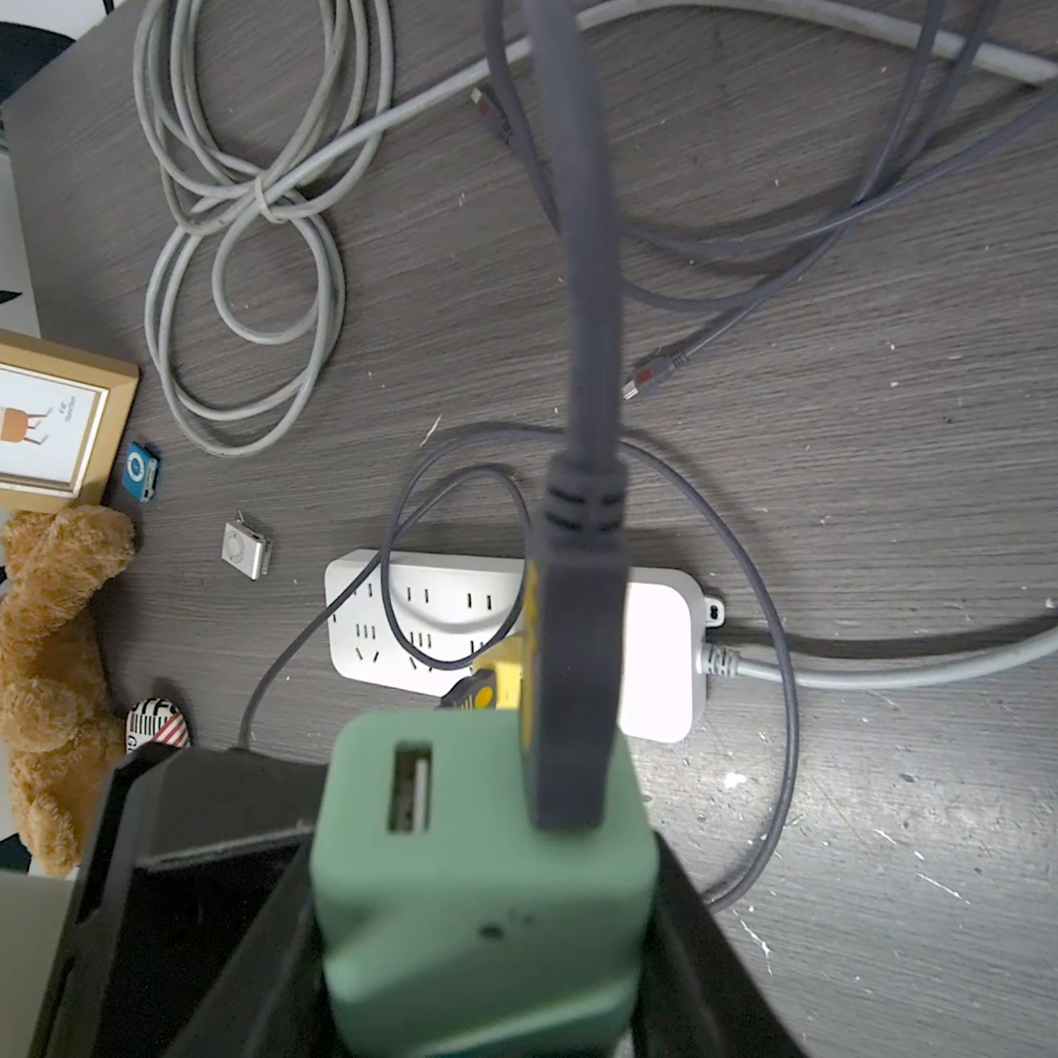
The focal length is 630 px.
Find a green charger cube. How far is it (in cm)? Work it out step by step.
Pixel: (481, 919)
Opposite edges: (312, 887), (656, 875)
Size in the image = √((656 - 312)² + (887 - 875)²) = 344 px
Physical size ≈ 3.8 cm
Distance from the camera = focal length × physical size / size in the image = 630 × 3.8 / 344 = 7.0 cm
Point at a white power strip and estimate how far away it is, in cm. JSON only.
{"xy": [450, 592], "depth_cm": 35.4}
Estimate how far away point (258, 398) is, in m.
0.452
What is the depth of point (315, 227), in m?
0.389
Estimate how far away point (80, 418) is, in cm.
51.1
